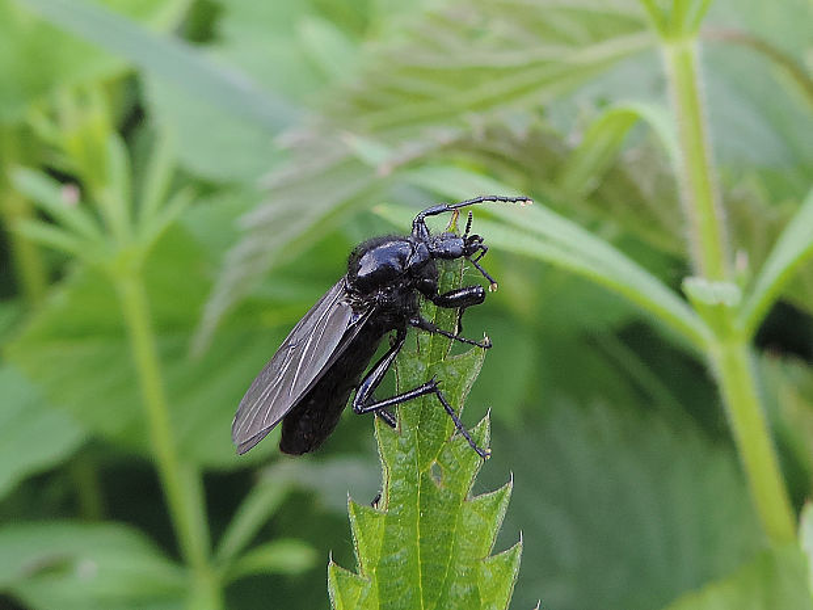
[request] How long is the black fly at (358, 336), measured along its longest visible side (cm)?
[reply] 1.2cm
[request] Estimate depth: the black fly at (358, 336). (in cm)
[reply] 4.7cm
